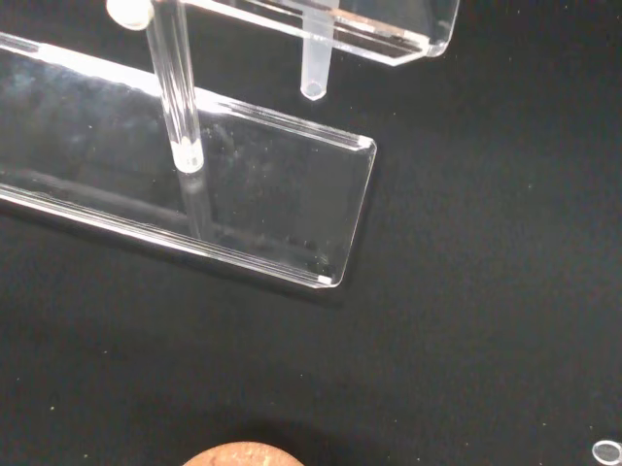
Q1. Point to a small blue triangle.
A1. Not in view

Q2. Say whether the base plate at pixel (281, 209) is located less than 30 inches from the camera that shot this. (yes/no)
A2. Yes

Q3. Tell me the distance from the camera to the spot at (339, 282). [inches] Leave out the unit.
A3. 12.4

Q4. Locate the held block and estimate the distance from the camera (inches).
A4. No held block visible

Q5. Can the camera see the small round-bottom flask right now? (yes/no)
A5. No

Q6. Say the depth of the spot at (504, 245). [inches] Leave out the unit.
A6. 13.2

